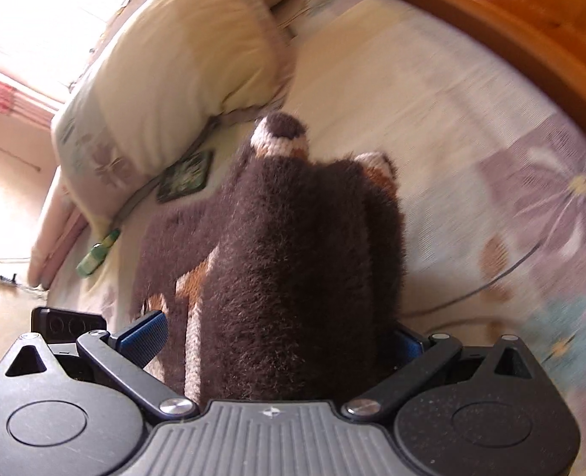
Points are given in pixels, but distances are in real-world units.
So how far is point (153, 98) from point (35, 154)?
Around 2.692 meters
Estimate how far from the lens point (153, 98) is.
Around 0.438 meters
Is point (403, 66) in excess of 0.7 meters from the lens?
No
Depth reading at point (518, 116)?
Around 0.181 meters
